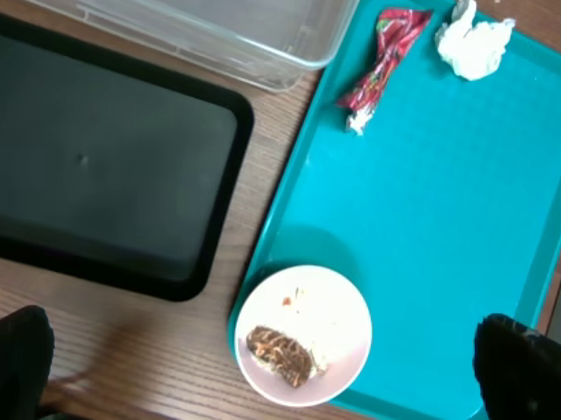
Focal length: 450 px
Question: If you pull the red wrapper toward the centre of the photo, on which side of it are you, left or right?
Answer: left

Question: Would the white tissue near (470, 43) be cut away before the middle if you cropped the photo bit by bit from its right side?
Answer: yes

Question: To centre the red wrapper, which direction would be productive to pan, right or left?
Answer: right

